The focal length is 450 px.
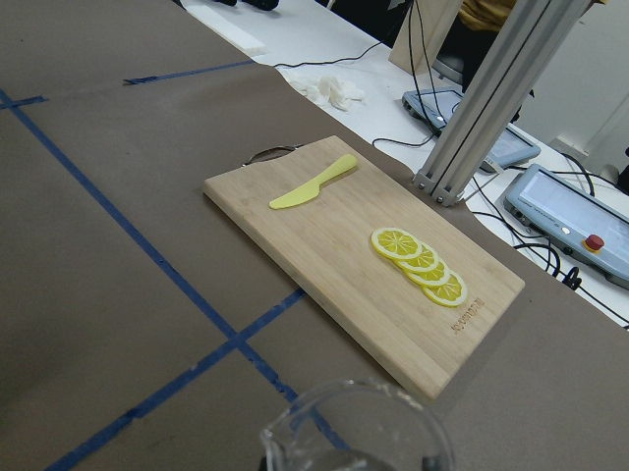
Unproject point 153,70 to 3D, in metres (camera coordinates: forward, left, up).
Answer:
(0.682, 0.243, 0.247)

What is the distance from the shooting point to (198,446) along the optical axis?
0.331 metres

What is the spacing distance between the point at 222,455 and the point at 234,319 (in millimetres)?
120

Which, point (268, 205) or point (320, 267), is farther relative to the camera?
point (268, 205)

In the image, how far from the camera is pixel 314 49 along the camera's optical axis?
1.185m

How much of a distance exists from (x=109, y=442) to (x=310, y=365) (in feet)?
0.551

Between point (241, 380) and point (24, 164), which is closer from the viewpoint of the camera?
point (241, 380)

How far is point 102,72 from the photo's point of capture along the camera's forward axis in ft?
2.093

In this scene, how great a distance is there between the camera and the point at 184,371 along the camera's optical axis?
368 mm

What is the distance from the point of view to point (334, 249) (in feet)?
1.625

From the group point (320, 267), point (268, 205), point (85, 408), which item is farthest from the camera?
point (268, 205)

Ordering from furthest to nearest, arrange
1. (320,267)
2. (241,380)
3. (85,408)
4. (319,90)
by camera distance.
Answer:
(319,90), (320,267), (241,380), (85,408)

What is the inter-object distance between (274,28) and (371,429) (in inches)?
43.04

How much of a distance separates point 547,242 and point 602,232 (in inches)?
5.31

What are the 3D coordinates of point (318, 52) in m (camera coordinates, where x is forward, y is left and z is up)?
(1.179, -0.009, 0.472)

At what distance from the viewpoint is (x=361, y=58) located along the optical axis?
123.9 centimetres

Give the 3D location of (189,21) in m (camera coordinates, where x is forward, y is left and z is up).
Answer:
(0.843, 0.235, 0.396)

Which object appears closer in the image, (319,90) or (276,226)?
(276,226)

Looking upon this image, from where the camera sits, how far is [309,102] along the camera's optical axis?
0.754 m

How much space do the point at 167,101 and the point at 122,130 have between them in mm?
97

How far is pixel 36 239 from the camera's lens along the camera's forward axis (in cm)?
41.4

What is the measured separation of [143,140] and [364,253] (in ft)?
0.994

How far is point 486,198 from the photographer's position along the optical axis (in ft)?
2.980
